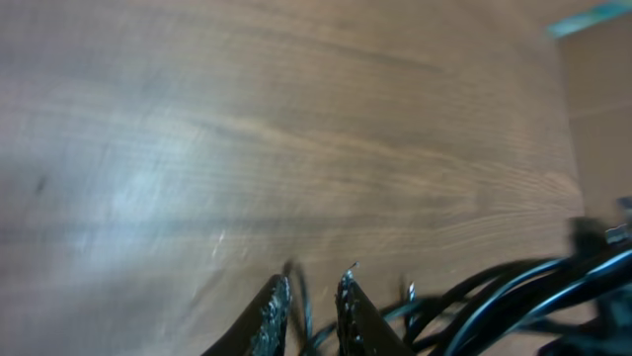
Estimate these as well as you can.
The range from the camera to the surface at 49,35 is 17 centimetres.
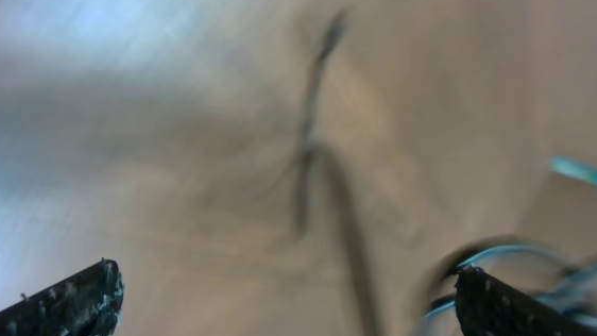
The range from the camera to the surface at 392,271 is 51 centimetres.
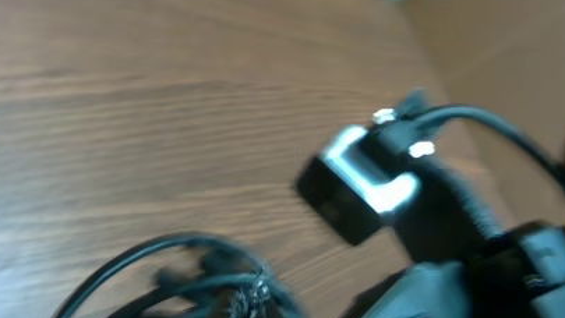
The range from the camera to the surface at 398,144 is 18 centimetres.
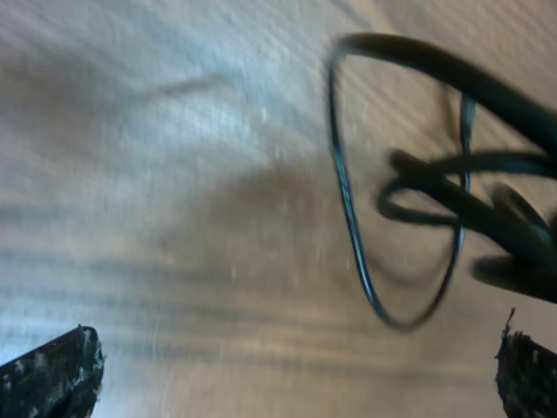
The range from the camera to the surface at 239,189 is 20 centimetres.
